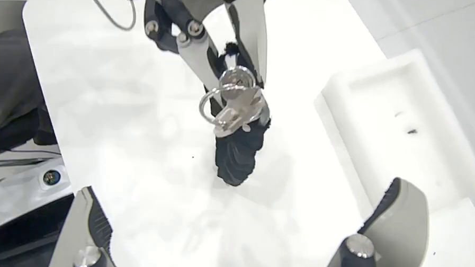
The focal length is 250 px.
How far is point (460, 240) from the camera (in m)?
0.39
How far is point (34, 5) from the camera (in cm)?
48.6
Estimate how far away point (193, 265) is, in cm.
39.2
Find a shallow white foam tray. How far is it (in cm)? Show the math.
Location: (395, 125)
Edge pixels: (340, 163), (454, 115)
Apparent size = sqrt((454 - 340)**2 + (163 - 115)**2) = 124 px
True size ~ 18.8 cm
Depth = focal length * true size / apparent size = 250 * 18.8 / 124 = 37.9 cm
